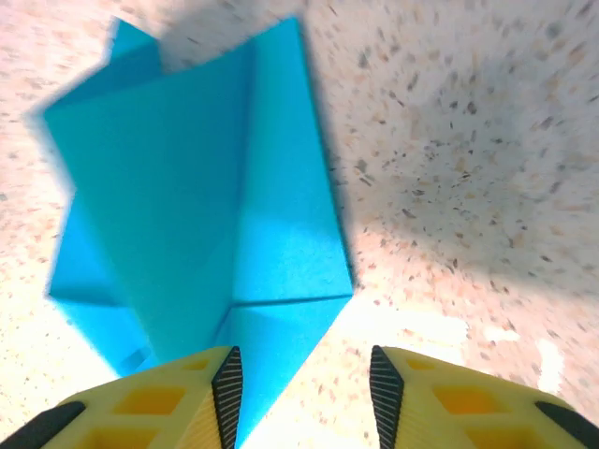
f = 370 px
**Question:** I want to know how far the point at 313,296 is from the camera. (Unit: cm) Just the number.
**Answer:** 13.4

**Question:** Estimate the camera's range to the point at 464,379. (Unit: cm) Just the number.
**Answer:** 7.0

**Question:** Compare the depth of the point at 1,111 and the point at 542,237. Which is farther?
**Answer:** point at 1,111

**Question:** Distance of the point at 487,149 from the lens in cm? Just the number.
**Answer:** 10.3

